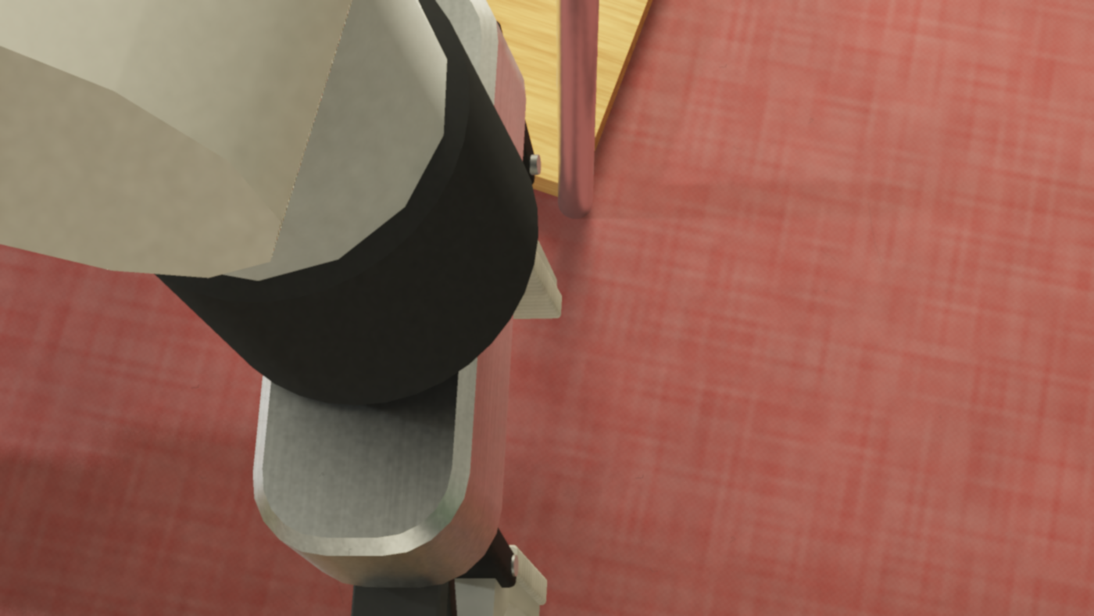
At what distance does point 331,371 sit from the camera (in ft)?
1.120

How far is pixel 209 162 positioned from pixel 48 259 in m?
0.696

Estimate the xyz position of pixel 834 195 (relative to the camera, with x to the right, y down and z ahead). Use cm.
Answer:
(12.3, -4.8, 90.6)

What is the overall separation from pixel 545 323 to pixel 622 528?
0.306 feet

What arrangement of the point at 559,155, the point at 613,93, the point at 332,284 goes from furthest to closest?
the point at 613,93, the point at 559,155, the point at 332,284

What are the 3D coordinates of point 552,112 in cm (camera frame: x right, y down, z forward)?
(0.2, -8.3, 90.1)

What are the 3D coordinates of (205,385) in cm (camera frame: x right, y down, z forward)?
(-14.2, 3.2, 88.1)

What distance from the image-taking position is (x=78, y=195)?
0.248 m

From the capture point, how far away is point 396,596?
1.245ft

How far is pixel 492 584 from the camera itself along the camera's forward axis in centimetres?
43.2

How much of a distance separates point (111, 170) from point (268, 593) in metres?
0.633

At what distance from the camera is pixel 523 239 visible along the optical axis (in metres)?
0.352

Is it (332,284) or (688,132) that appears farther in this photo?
(688,132)

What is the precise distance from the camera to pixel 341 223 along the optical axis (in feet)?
0.985

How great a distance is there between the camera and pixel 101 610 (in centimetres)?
85.1

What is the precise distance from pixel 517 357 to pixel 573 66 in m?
0.166

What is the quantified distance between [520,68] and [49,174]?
0.672 metres

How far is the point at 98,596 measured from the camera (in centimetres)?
85.3

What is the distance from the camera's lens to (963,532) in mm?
858

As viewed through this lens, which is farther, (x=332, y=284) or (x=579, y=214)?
(x=579, y=214)

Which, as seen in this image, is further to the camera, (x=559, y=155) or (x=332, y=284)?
(x=559, y=155)

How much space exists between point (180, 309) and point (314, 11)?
667 mm

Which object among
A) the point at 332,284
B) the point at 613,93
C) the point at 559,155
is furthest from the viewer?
the point at 613,93
